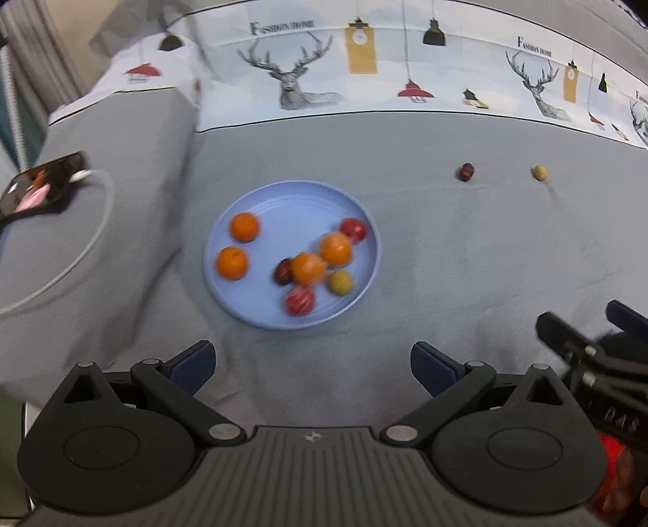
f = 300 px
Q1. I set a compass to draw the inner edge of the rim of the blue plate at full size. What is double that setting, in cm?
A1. ~18.7 cm.

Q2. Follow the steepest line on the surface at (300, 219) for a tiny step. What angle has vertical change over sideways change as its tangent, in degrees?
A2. ~4 degrees.

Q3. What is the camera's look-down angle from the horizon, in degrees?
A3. ~60 degrees.

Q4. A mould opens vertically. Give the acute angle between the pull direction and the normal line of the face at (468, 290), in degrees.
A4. ~0 degrees.

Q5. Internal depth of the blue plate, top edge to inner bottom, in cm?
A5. ~2.0 cm.

